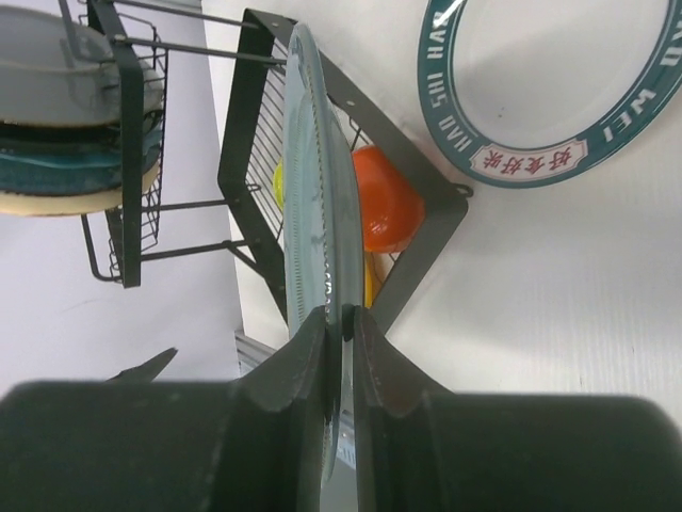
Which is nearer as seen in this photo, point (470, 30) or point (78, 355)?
point (470, 30)

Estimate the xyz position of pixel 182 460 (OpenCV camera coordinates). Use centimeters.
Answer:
(-1.2, 1.5, 3.0)

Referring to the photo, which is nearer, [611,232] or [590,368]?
[611,232]

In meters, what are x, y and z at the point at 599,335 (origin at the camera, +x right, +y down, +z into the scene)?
(0.183, 0.053, 0.294)

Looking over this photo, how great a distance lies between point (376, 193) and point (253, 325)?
581mm

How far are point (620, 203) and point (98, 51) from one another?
44.5 centimetres

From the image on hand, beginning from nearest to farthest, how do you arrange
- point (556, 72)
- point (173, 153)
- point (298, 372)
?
point (298, 372), point (556, 72), point (173, 153)

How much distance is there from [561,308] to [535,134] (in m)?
0.131

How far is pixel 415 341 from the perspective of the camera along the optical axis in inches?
17.94

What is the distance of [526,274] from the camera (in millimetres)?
333

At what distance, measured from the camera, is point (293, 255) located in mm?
202

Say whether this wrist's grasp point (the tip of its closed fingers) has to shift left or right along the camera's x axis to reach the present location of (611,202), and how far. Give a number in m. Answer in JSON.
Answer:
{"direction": "right", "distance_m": 0.180}

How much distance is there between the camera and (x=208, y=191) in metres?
0.924

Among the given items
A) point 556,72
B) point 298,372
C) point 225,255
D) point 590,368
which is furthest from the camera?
point 225,255

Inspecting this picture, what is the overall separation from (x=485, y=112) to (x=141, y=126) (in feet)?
0.941

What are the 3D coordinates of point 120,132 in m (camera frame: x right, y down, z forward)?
(-0.189, -0.110, 0.352)

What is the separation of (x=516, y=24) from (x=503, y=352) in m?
0.259

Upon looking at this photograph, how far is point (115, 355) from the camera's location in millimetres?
831

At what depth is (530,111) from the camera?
294 millimetres

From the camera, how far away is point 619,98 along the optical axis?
0.244 metres

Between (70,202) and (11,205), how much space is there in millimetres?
45

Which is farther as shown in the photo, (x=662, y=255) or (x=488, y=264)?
(x=488, y=264)

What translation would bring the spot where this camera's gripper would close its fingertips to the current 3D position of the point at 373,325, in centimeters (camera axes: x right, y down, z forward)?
(1.0, 0.0, -3.4)

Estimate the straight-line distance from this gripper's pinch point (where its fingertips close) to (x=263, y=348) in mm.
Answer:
722

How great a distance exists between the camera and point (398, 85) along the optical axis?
418 millimetres

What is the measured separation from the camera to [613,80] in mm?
248

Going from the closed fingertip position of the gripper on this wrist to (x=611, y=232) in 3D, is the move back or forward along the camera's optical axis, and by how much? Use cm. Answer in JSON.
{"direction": "forward", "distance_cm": 12.7}
